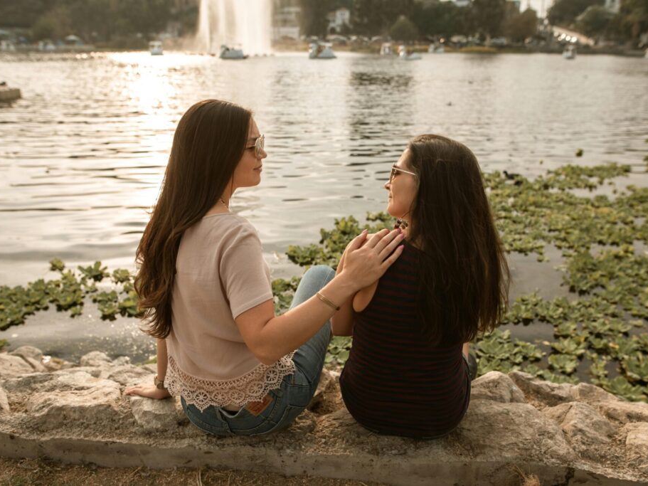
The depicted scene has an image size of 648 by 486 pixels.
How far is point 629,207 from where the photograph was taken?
1046 centimetres

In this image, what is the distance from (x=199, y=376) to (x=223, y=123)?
1253 mm

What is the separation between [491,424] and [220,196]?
6.72ft

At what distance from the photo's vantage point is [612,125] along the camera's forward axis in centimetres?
2318

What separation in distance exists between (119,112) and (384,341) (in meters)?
26.8

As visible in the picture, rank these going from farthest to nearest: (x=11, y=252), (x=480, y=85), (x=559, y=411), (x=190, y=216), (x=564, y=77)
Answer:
(x=564, y=77)
(x=480, y=85)
(x=11, y=252)
(x=559, y=411)
(x=190, y=216)

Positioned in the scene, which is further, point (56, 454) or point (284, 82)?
point (284, 82)

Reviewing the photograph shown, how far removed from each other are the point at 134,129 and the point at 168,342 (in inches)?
802

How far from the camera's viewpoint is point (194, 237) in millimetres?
2607

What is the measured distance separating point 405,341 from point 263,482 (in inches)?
43.2

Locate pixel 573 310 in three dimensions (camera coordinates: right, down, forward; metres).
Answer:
(2.87, 0.78, 6.54)

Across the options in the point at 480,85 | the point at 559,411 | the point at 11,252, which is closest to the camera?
the point at 559,411

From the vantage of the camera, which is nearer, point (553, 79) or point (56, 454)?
point (56, 454)

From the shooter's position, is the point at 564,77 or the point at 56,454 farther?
the point at 564,77

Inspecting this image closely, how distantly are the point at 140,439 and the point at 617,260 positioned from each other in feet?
22.6

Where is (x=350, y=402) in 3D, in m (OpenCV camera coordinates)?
(0.15, 0.89, 3.21)

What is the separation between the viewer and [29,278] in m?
7.81

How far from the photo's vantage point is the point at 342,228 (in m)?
9.29

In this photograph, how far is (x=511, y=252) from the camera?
28.1 feet

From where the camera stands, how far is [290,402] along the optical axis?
3.02 m

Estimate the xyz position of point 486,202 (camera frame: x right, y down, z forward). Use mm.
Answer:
(824, -205, 2890)

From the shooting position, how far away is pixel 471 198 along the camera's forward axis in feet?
9.18

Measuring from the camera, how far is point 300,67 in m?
70.8
